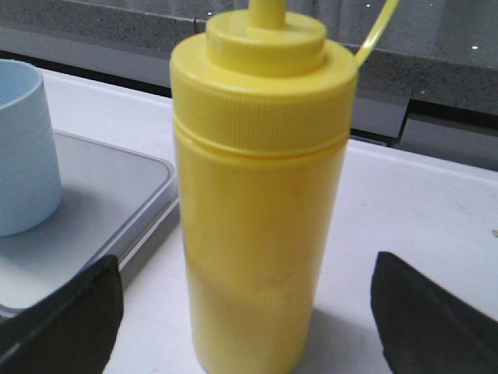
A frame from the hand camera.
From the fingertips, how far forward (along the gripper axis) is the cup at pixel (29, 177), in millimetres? Around 97 mm forward.
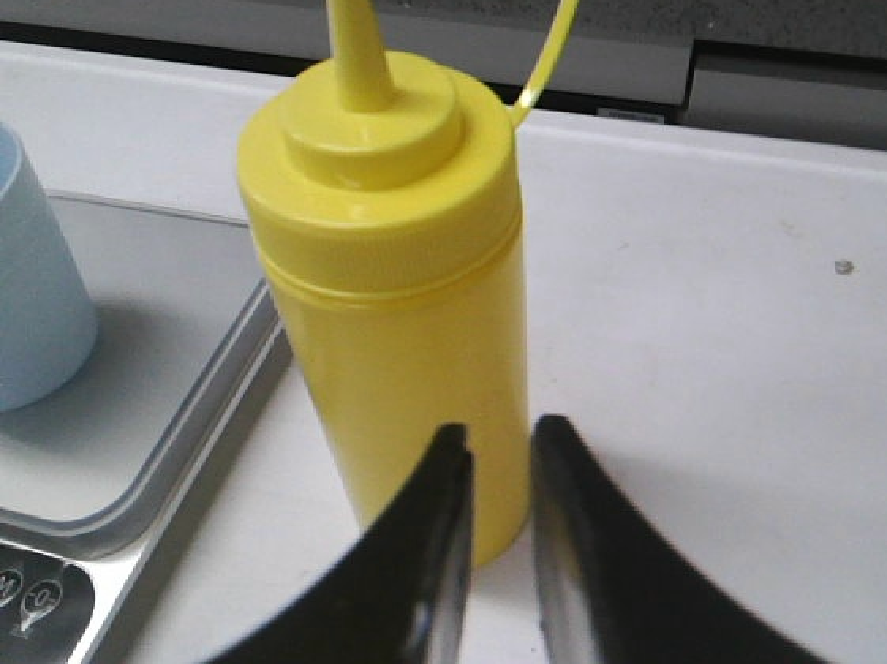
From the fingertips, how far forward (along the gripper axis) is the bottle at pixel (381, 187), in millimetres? Around 51 mm forward.
